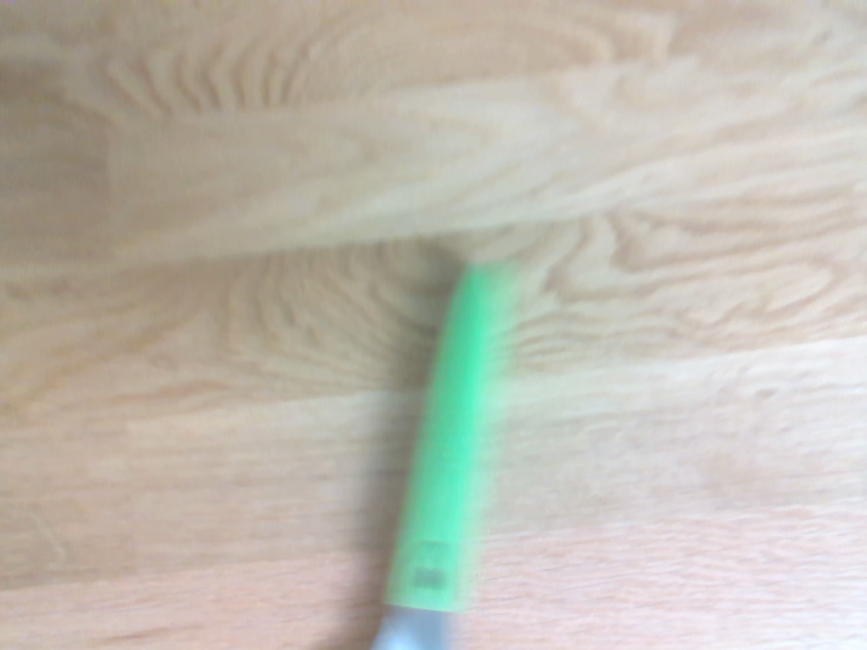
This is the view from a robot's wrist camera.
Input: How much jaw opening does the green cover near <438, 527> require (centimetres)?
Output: approximately 2.1 centimetres
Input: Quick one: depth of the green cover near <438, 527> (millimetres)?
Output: approximately 253 millimetres
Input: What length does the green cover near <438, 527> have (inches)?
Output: approximately 4.3 inches
